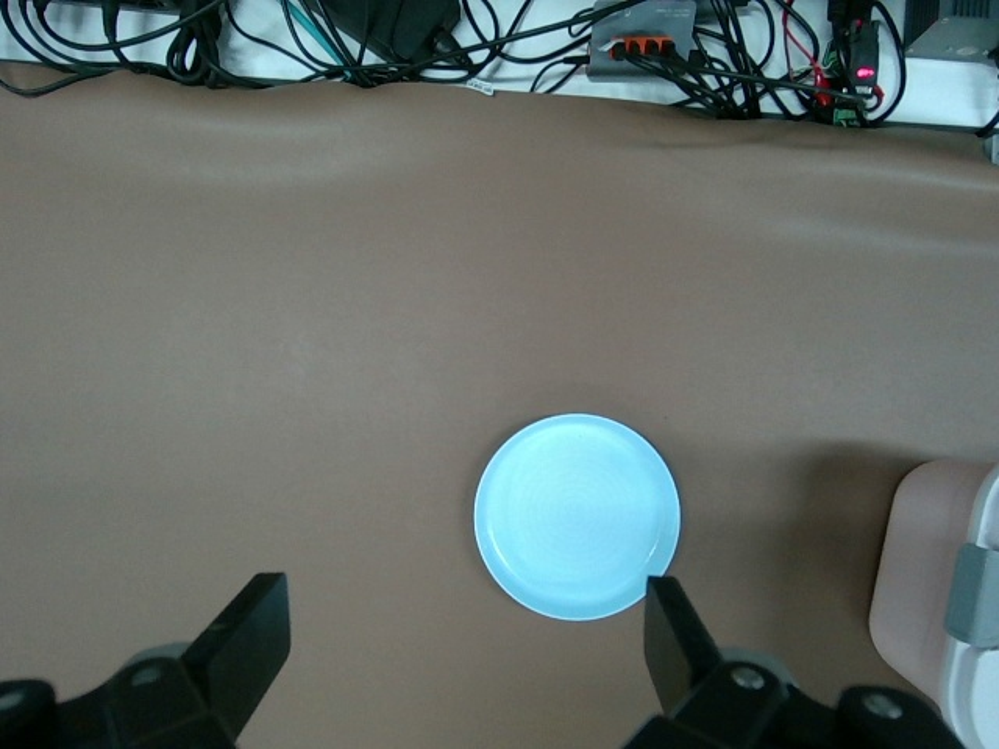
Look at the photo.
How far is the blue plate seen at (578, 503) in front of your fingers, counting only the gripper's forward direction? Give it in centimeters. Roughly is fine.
Approx. 39 centimeters.
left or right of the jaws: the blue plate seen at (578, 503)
Right for the blue plate seen at (578, 503).
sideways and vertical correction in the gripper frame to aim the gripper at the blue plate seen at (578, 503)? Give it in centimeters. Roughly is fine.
Go 8 centimeters to the right and 9 centimeters down.
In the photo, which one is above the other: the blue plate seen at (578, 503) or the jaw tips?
In the photo, the blue plate seen at (578, 503) is above the jaw tips.
